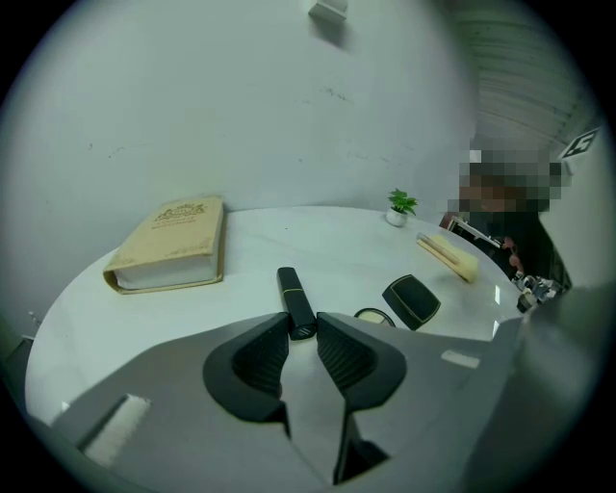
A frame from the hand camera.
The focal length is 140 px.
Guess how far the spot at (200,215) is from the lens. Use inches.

Looking through the camera, the spot at (200,215) is about 8.2 inches away.

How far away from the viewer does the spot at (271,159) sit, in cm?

The distance from the camera to the spot at (271,159) is 31.0 centimetres.

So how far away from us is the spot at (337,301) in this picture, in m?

The range from the camera to the spot at (337,301) is 0.166 metres.

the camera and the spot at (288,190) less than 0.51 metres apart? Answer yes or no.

Yes.

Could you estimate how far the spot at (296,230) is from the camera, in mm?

The spot at (296,230) appears at a camera distance of 294 millimetres.

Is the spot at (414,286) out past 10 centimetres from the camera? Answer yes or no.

Yes.

